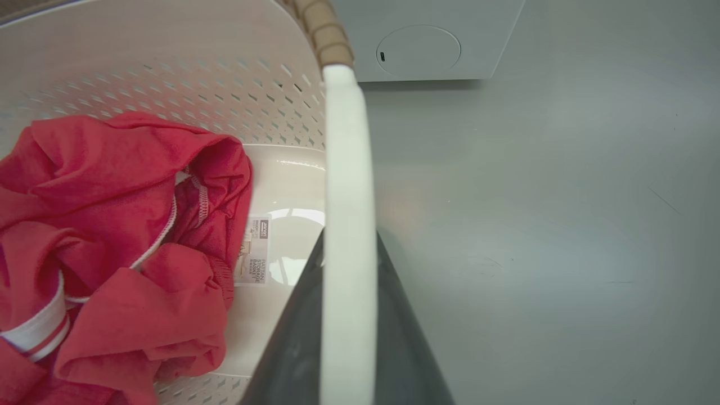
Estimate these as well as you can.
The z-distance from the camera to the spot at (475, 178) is 8.3 inches.
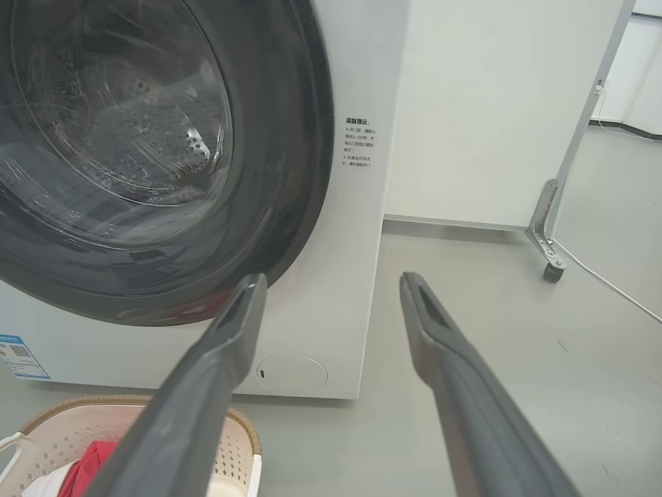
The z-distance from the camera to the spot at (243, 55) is 12.4 inches.
